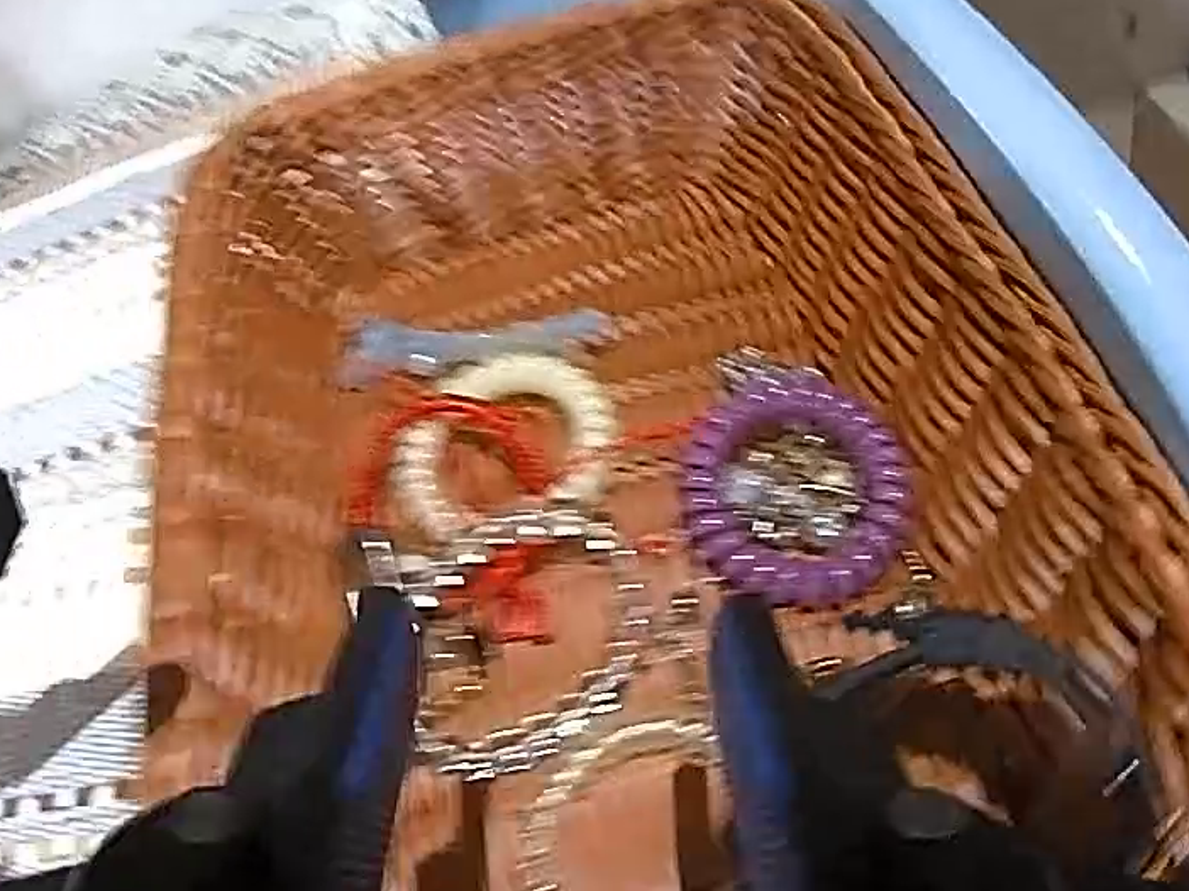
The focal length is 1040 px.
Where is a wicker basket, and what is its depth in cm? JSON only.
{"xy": [698, 163], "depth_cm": 32.3}
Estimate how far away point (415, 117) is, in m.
0.31
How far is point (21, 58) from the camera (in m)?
0.44
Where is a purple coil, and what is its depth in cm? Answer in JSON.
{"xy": [783, 400], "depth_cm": 23.7}
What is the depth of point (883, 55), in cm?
26.3
